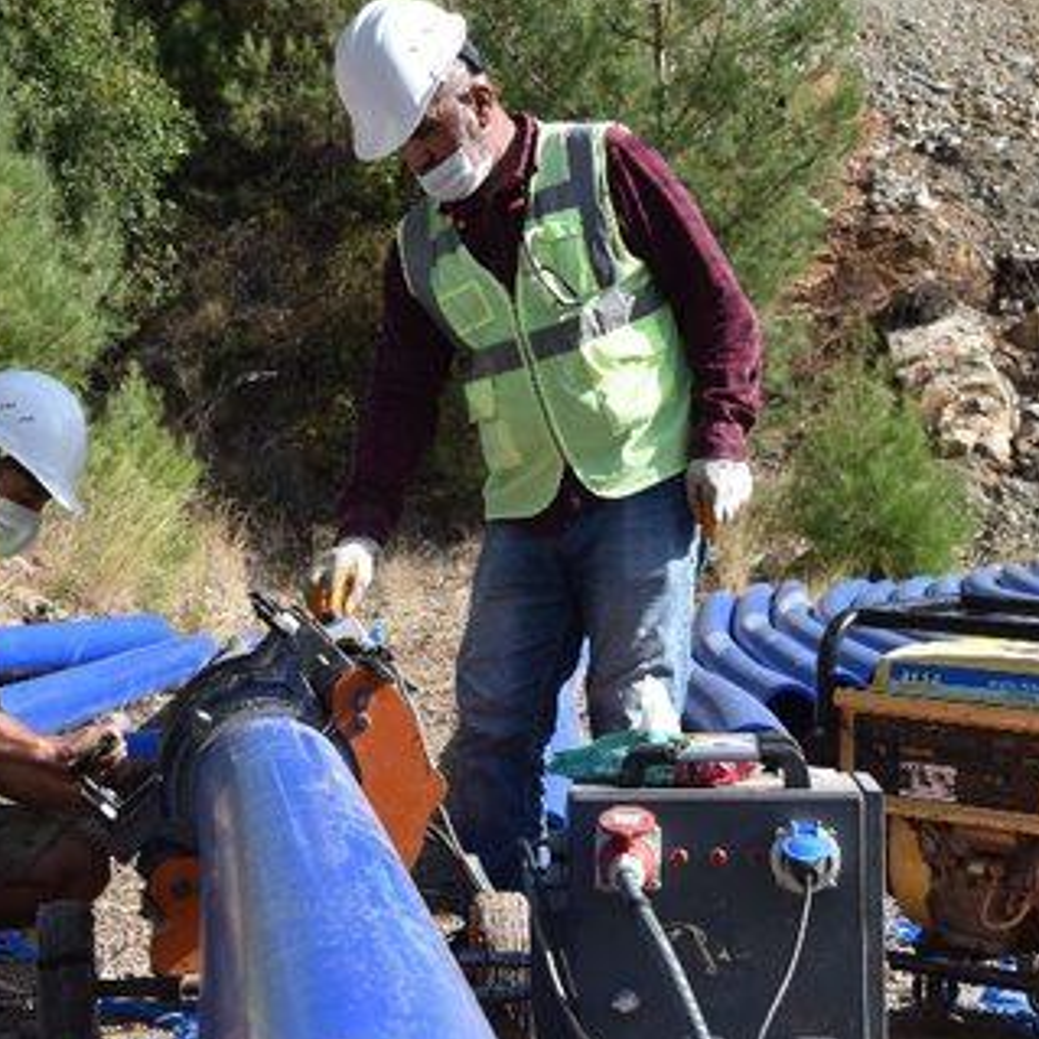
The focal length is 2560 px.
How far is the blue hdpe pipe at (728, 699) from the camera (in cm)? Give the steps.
Edge pixels: (685, 717), (781, 723)
Physical size ≈ 30.1 cm
Apparent size = √((781 − 685)² + (723 − 717)²) = 96 px
Distance from the camera = focal length × physical size / apparent size = 2560 × 30.1 / 96 = 802.7 cm
